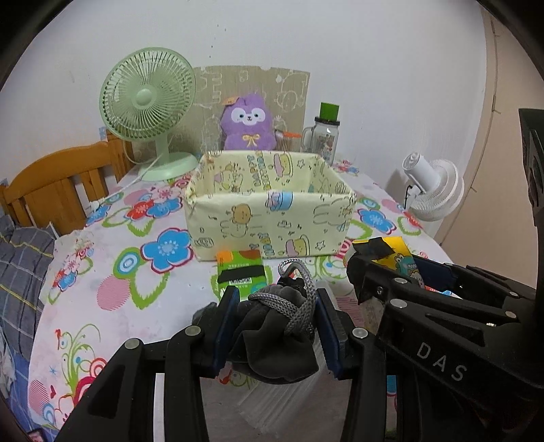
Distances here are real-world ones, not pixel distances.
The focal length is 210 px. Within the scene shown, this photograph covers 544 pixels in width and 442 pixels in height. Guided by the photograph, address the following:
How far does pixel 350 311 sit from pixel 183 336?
200 mm

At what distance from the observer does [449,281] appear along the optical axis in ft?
0.339

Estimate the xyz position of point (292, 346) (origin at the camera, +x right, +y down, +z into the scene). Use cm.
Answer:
(0.8, 4.9, 8.6)

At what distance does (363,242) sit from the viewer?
0.455 feet

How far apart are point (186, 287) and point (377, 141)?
0.806 meters

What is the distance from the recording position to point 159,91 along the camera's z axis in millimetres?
286

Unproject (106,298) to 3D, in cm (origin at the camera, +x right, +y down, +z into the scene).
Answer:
(-21.3, 7.7, 19.4)

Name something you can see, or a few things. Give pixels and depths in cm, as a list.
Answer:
- flowered tablecloth (136,272): 23.3 cm
- green tissue pack (240,272): 22.2 cm
- green-lidded jar (325,136): 50.9 cm
- pale yellow fabric box (272,221): 22.8 cm
- purple plush (247,124): 47.5 cm
- green desk fan (150,109): 30.0 cm

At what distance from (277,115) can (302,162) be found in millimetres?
343

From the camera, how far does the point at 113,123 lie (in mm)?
293

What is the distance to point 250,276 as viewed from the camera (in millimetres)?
220

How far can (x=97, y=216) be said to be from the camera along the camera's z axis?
1.046 feet

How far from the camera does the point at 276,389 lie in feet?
0.495

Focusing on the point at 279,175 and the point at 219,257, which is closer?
the point at 219,257

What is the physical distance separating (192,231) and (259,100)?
18.95 inches

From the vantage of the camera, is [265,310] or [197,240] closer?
[265,310]

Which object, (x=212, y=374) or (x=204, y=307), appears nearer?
(x=212, y=374)

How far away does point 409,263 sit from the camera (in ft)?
0.417
